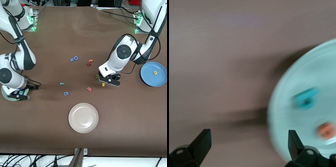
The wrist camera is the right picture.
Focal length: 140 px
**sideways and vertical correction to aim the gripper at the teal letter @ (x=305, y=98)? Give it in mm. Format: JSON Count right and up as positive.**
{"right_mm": 75, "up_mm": 36}

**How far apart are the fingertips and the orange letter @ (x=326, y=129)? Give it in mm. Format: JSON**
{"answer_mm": 120}

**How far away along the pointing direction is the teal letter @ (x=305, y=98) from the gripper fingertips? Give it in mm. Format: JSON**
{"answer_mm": 28}

